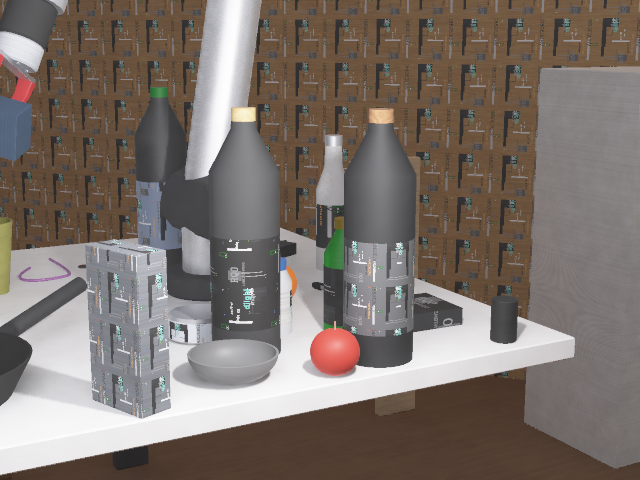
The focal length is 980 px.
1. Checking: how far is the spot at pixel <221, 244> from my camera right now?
1.20 m
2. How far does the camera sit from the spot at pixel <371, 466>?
3.00 m
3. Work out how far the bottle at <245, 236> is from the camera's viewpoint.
1.19 m
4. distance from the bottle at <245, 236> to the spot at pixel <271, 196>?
0.06 m
